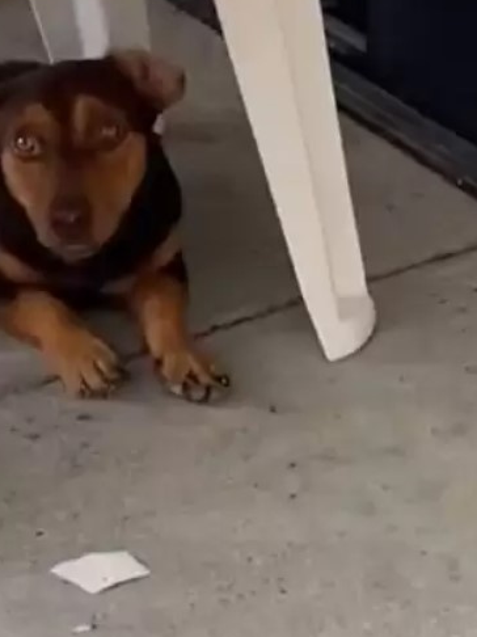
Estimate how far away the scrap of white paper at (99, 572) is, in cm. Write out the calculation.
Opposite edges: (50, 571), (149, 573)
Physical span ≈ 6.7 cm
Apparent span = √((149 − 50)² + (573 − 571)²) = 99 px
Focal length ≈ 1830 px
Distance = focal length × physical span / apparent span = 1830 × 6.7 / 99 = 123.8 cm
